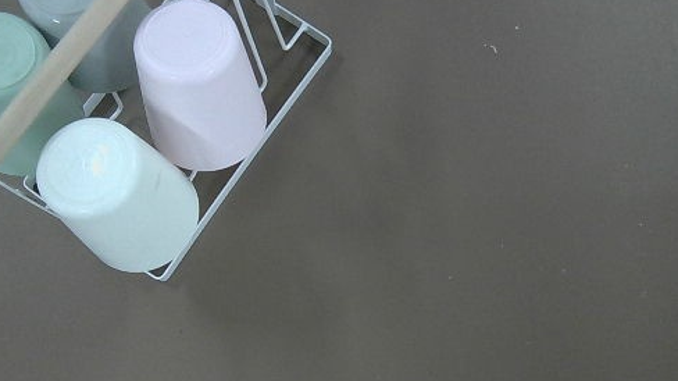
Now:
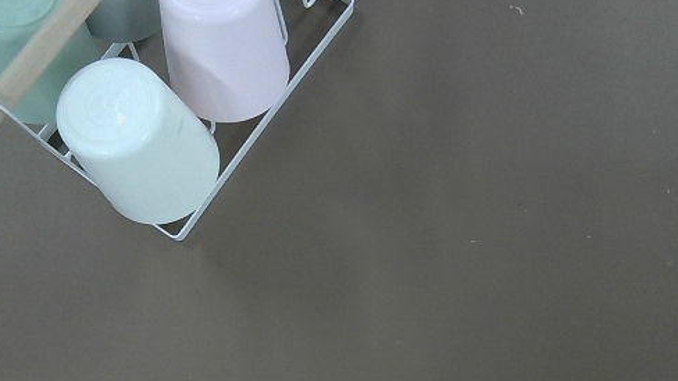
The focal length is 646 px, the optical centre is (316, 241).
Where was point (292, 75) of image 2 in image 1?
[269, 120]
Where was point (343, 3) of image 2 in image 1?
[322, 44]
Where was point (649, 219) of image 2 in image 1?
[623, 252]
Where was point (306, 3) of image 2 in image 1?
[284, 46]
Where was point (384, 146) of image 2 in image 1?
[363, 185]
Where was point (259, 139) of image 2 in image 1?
[238, 183]
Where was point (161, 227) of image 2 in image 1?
[144, 272]
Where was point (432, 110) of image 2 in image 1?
[410, 149]
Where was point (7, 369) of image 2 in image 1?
out of view
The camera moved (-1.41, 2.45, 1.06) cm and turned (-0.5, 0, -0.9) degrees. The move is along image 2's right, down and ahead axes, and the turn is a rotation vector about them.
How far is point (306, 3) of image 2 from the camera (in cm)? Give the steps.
In image 1: (284, 46)
Lens distortion: small
Without the rotation = (284, 46) rotated by (0.5, 0, 0.9) degrees = (287, 39)
Parallax in y = 39 - 3 = 36 px
Pixels from centre = 39 - 241 = -202 px
Depth = (focal length * move down - pixels from centre * move ahead) / parallax = (646 * 2.45 - (-202) * 1.06) / 36 = (1582.7 - (-214.12)) / 36 = 1796.82 / 36 = 49.9 cm
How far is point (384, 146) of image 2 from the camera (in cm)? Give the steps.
In image 1: (363, 185)
Lens distortion: small
Without the rotation = (363, 185) rotated by (0.5, 0, 0.9) degrees = (364, 180)
Parallax in y = 180 - 146 = 34 px
Pixels from centre = 180 - 241 = -61 px
Depth = (focal length * move down - pixels from centre * move ahead) / parallax = (646 * 2.45 - (-61) * 1.06) / 34 = (1582.7 - (-64.66)) / 34 = 1647.36 / 34 = 48.5 cm
